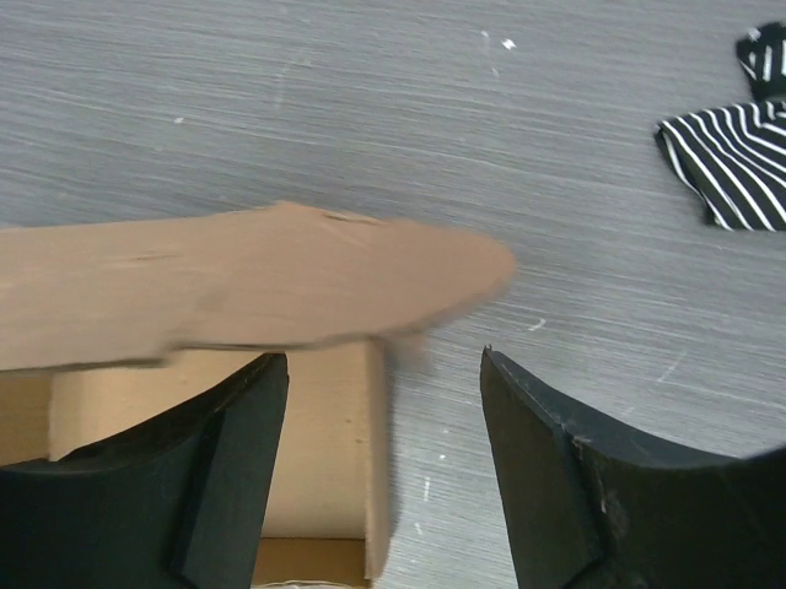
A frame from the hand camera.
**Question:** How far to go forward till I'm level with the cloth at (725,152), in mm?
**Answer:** 195mm.

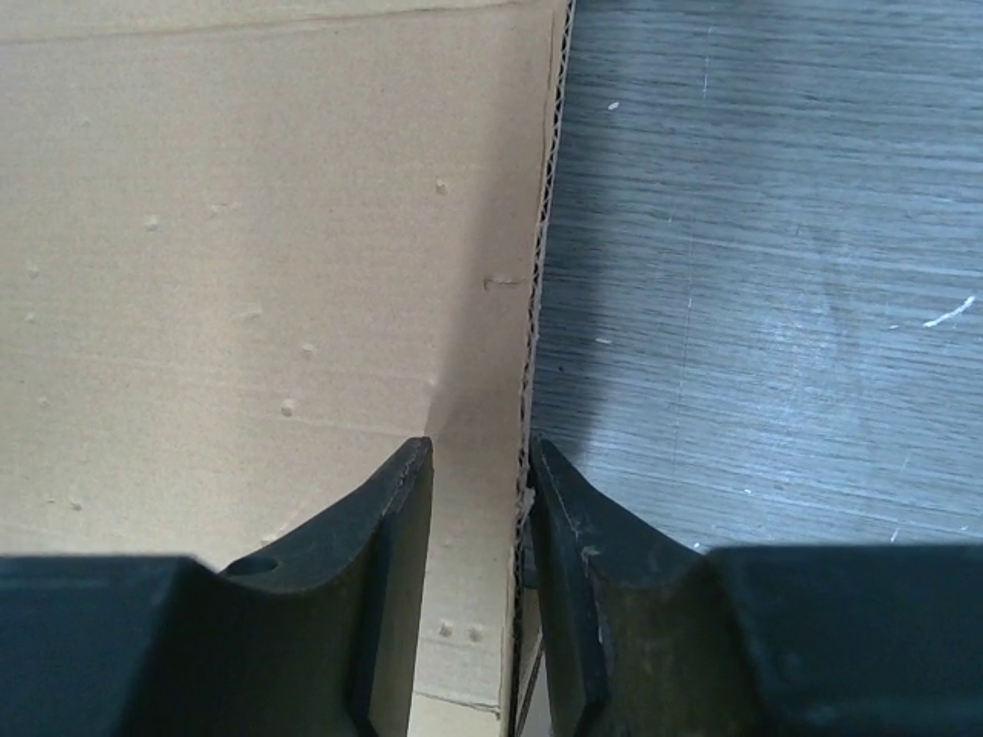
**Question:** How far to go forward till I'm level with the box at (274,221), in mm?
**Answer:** 77mm.

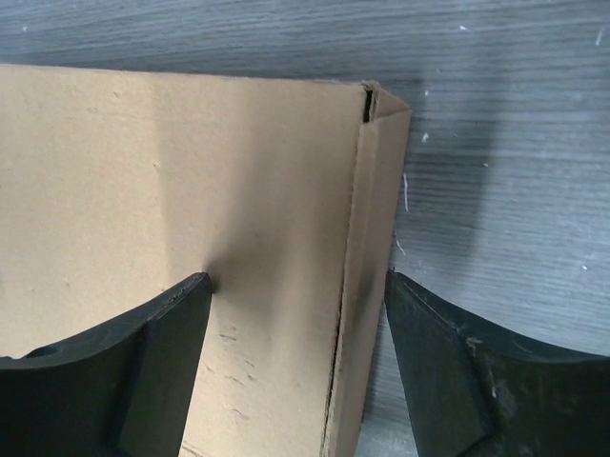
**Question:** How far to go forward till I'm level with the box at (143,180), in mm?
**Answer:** 26mm.

